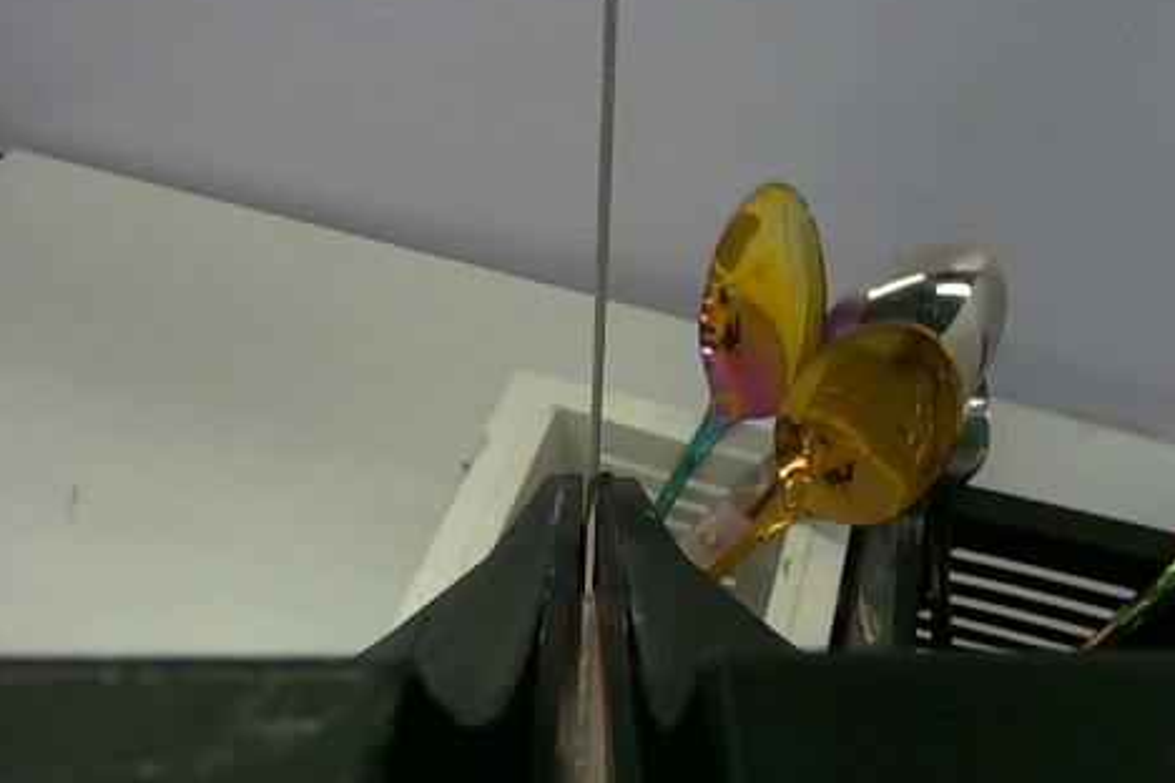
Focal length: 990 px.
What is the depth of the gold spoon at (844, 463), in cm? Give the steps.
Physical size ~ 3.8 cm
Opposite edges: (776, 434), (919, 495)
Size in the image = sqrt((919 - 776)**2 + (495 - 434)**2) = 155 px
Depth = focal length * physical size / size in the image = 990 * 3.8 / 155 = 24.3 cm
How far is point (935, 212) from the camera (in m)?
0.42
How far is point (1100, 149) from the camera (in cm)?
37.3
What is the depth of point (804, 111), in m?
0.40
